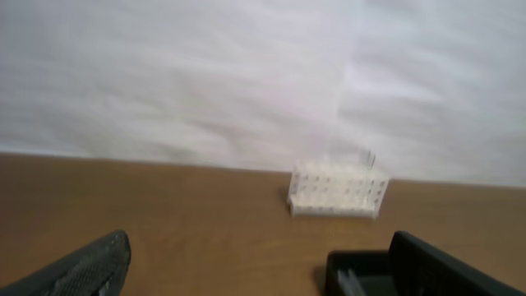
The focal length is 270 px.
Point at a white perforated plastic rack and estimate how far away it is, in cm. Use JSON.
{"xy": [337, 189], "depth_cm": 51.0}
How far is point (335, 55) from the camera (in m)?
0.606
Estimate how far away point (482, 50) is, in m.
0.641
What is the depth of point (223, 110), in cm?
62.2
